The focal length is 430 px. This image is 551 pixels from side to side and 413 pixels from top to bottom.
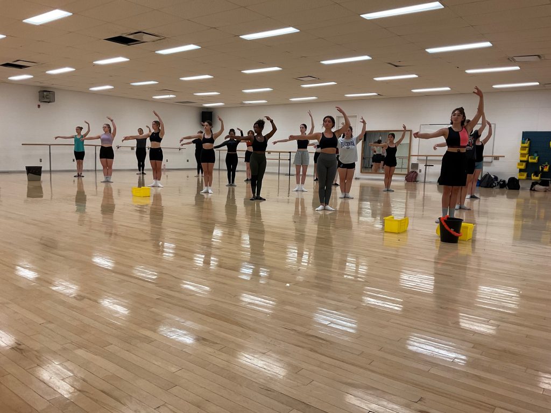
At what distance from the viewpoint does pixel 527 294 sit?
9.81 feet

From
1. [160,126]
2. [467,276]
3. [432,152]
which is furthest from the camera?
[432,152]

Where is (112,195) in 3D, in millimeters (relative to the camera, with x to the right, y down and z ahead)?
(-3241, -220, 8523)

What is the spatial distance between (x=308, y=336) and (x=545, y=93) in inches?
580

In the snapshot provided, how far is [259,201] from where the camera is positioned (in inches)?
317

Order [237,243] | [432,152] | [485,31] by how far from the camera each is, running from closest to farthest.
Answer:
[237,243] < [485,31] < [432,152]

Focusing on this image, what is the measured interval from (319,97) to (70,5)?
11.3 m

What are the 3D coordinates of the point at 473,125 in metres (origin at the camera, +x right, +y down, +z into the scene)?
(2.51, -1.03, 5.43)

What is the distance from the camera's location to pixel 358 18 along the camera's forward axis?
670cm

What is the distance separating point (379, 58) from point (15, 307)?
888 centimetres

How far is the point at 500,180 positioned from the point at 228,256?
12965 millimetres

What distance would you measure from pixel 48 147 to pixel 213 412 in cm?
1757

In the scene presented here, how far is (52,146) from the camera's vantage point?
657 inches

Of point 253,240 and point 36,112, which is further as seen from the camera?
point 36,112

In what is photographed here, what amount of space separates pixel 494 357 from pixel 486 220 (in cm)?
489

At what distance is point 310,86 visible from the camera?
1373 centimetres

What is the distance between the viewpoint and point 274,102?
62.4ft

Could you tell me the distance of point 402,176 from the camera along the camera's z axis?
1659 cm

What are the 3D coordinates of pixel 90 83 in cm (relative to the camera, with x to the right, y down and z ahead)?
(-634, -421, 1467)

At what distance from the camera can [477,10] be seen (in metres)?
6.19

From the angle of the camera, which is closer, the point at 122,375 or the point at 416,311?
the point at 122,375

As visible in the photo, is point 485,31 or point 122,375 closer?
point 122,375

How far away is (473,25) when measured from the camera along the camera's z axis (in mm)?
6910
